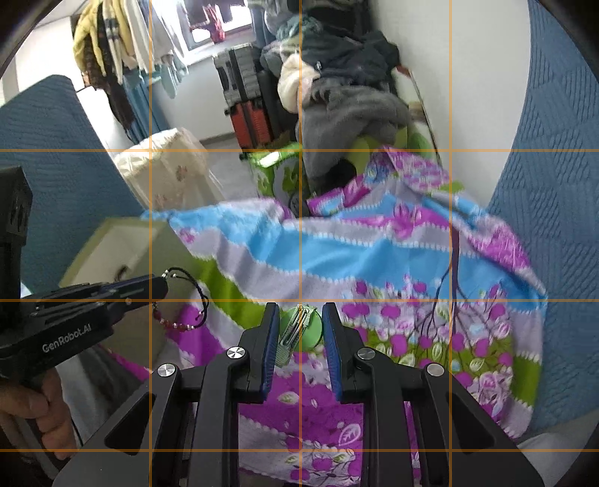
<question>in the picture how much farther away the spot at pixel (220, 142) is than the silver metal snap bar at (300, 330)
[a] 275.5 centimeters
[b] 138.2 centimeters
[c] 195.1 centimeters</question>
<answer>c</answer>
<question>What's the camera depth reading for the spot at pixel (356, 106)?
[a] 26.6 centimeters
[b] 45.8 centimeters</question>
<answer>b</answer>
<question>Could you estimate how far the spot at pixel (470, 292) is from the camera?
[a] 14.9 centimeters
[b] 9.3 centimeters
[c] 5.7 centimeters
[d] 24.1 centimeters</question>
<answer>d</answer>
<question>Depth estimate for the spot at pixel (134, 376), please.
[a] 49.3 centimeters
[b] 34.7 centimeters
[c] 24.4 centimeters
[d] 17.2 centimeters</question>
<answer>c</answer>
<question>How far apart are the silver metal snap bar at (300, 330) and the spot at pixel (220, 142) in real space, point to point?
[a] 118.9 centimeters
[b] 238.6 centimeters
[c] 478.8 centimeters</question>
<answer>b</answer>
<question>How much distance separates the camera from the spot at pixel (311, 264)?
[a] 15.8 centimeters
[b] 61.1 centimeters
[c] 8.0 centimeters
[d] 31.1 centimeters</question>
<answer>d</answer>
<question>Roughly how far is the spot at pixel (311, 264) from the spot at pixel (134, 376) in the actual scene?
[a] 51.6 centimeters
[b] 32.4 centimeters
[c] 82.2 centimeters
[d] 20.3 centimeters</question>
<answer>b</answer>
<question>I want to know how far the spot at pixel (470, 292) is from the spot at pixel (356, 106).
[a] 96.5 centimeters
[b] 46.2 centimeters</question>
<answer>b</answer>
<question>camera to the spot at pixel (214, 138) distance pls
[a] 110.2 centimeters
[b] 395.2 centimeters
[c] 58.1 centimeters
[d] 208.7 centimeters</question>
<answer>d</answer>
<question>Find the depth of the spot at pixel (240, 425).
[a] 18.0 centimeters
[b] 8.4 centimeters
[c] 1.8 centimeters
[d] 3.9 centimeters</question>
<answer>a</answer>
